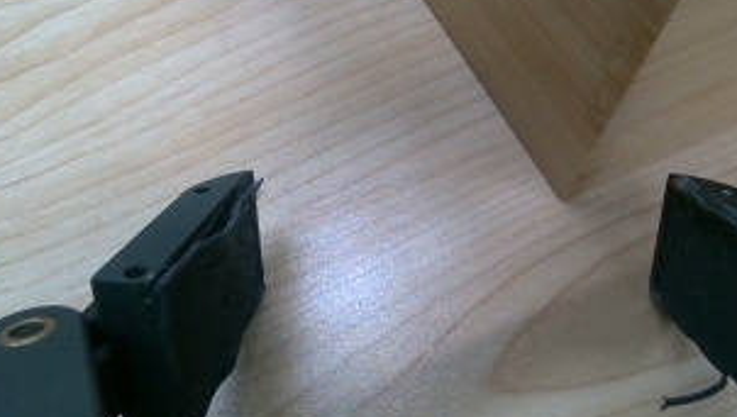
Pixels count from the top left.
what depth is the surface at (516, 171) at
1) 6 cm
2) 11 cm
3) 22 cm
2)
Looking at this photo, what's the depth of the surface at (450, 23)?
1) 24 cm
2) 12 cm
2)
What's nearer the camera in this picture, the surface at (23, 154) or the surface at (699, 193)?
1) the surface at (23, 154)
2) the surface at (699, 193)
2)
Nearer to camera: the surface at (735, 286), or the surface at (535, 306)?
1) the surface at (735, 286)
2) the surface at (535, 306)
1)
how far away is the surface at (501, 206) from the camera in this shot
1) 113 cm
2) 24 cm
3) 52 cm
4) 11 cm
4)
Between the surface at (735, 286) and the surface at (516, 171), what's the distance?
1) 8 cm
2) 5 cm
2)
